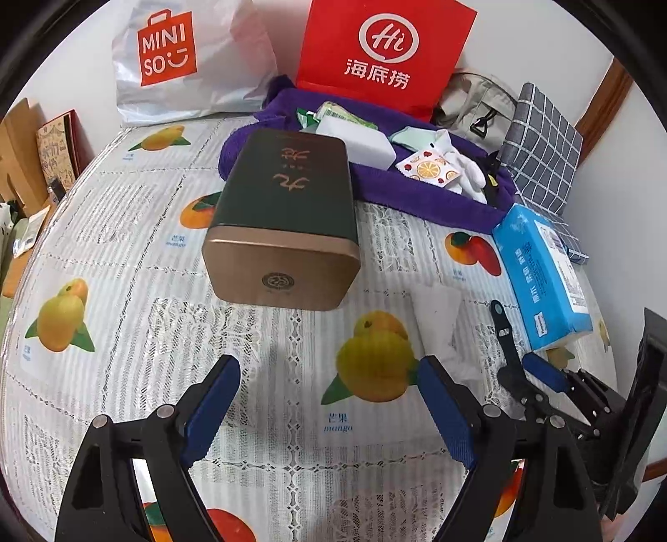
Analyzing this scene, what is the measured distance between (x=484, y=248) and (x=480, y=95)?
0.297 metres

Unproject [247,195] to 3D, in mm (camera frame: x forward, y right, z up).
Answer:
(124, -43, 50)

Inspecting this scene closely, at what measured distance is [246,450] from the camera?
0.116m

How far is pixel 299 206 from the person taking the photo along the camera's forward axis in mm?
127

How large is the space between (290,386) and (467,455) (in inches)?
4.16

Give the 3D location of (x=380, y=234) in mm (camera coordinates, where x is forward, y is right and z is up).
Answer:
(219, 45, 49)

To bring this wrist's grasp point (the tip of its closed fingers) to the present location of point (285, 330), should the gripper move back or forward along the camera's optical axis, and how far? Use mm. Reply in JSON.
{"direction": "forward", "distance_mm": 28}

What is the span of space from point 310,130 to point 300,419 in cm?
28.9

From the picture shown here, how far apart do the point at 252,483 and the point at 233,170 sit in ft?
0.602

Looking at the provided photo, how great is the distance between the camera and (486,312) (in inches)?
8.15

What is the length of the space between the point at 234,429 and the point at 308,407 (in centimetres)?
4.5

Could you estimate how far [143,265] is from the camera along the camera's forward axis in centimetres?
15.5

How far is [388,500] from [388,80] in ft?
1.549

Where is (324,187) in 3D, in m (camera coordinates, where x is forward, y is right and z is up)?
(0.139, -0.003, 0.059)

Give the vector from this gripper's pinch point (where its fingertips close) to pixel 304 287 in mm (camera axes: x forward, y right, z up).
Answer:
(13, -14, 36)

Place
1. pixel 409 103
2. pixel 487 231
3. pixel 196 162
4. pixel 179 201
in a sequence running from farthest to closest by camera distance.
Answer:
pixel 409 103 > pixel 487 231 > pixel 196 162 > pixel 179 201

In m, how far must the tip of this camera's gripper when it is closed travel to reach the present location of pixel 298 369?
0.029

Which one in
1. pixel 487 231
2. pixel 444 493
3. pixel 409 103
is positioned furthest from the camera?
pixel 409 103

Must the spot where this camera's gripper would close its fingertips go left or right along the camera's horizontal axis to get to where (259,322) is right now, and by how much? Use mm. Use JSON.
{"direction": "left", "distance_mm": 44}

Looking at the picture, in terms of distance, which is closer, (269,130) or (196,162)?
(269,130)

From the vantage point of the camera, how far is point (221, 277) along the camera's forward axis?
13.2cm

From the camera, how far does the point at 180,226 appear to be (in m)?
0.179

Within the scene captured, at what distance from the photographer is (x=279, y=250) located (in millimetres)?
116

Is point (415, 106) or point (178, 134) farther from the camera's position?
point (415, 106)

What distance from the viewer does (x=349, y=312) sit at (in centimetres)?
17.6

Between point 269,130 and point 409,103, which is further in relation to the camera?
point 409,103

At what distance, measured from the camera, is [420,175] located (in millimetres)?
265
